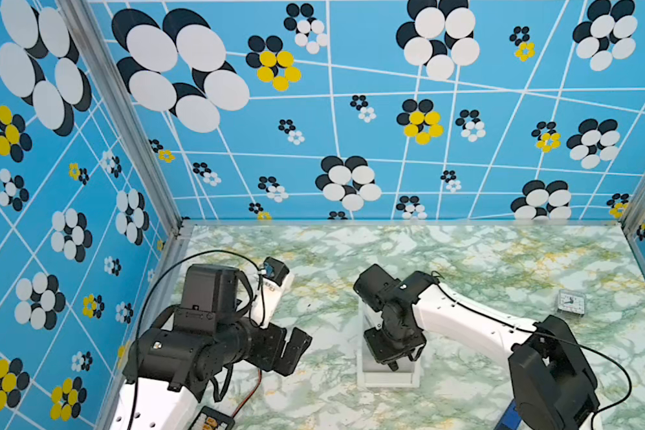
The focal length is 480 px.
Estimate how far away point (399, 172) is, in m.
1.16
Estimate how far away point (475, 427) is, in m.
0.89
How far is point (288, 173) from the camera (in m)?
1.16
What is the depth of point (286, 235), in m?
1.20
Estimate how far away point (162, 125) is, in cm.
104.7
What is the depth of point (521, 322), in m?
0.60
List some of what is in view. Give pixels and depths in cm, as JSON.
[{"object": "small grey square box", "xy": [572, 301], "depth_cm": 104.1}]
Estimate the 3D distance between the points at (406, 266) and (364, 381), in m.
0.34
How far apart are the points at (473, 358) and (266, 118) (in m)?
0.68
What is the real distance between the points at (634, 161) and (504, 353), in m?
0.78
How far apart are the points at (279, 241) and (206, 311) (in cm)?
66.0
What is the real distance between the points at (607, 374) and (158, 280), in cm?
84.8
